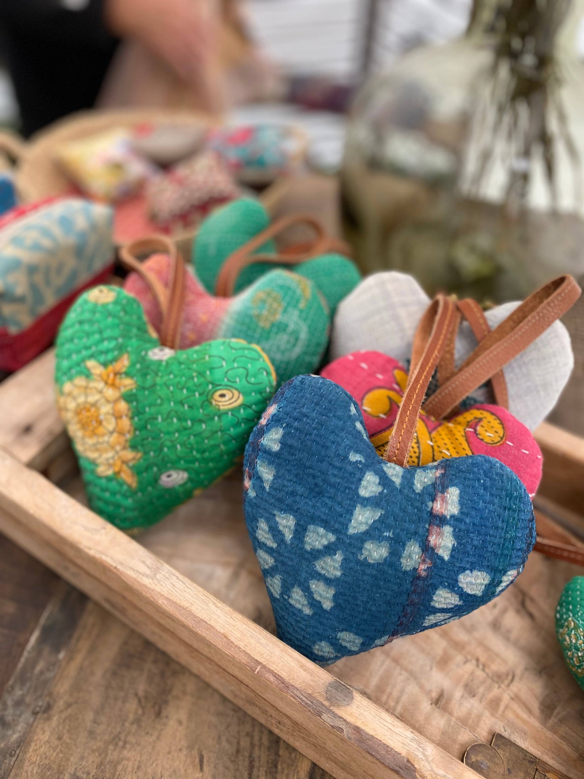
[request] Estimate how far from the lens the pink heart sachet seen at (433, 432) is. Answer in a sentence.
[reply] From where the picture was taken, the pink heart sachet seen at (433, 432) is about 336mm away.
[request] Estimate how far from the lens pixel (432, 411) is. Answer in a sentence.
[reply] From where the picture was taken, pixel (432, 411) is about 353mm away.
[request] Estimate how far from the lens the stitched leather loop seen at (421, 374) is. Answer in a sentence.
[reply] From where the picture was taken, the stitched leather loop seen at (421, 374) is about 330mm away.
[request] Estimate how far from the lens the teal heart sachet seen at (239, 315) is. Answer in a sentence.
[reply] From where the picture was taken, the teal heart sachet seen at (239, 315) is about 388mm away.
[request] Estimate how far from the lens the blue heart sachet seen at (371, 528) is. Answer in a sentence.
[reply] From where the picture was taken, the blue heart sachet seen at (371, 528) is about 290mm away.
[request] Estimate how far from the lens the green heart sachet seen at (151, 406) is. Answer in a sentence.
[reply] From where the picture was taken, the green heart sachet seen at (151, 406) is about 352mm away.
